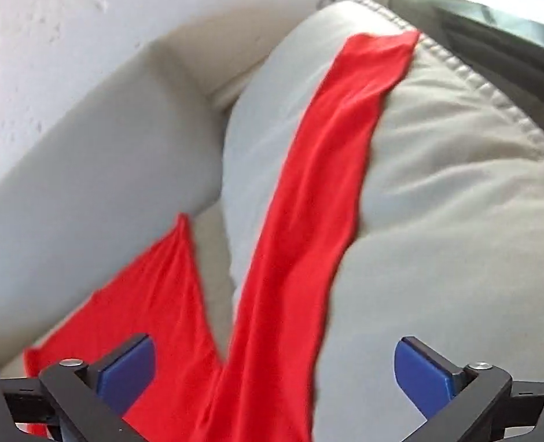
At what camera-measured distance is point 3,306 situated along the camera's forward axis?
0.739 meters

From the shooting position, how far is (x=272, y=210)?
36.9 cm

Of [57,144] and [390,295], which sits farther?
[57,144]

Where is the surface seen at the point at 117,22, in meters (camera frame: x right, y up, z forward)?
(-0.265, 0.343, 0.655)

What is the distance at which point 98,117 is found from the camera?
0.629 m

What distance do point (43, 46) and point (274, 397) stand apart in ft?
2.305

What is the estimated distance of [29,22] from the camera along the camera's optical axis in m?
0.619

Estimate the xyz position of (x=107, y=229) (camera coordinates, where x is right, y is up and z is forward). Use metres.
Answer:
(-0.268, -0.012, 0.671)

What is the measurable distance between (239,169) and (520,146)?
1.085 ft

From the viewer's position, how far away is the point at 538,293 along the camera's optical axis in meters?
0.174

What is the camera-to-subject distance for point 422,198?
0.875 ft

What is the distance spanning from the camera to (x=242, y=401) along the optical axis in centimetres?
28.7

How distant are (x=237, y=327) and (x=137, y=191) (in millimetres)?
382

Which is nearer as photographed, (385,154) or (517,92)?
(385,154)

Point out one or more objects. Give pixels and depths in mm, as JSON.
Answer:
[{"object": "sleeve", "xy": [316, 203], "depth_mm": 343}]

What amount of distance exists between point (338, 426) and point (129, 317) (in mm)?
386

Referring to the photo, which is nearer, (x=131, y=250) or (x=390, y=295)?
(x=390, y=295)

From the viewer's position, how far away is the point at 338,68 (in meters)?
0.424
